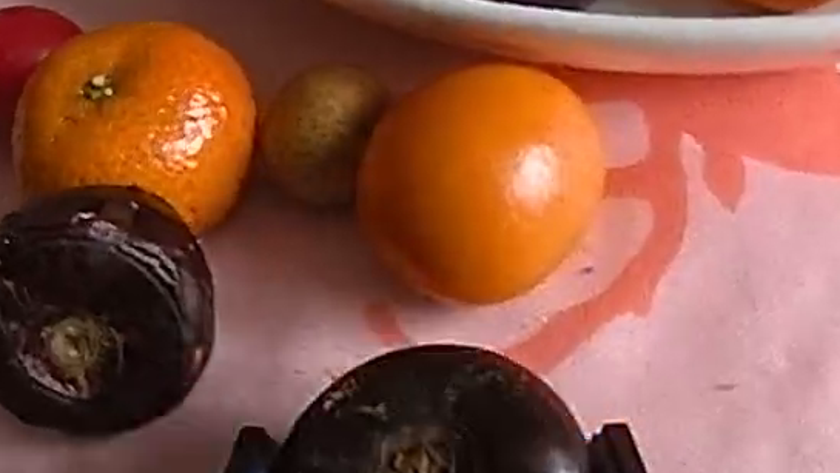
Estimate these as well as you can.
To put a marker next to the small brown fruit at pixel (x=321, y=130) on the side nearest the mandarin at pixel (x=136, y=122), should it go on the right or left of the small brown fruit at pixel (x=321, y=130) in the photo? left
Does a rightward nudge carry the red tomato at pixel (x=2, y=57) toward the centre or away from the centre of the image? toward the centre
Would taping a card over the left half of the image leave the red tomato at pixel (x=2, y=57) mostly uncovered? no
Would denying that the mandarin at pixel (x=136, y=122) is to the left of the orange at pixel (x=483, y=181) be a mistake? yes
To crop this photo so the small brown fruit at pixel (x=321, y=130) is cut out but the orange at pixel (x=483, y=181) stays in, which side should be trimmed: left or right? left
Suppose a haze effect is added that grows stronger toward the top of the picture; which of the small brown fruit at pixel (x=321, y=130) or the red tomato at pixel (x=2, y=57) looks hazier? the red tomato
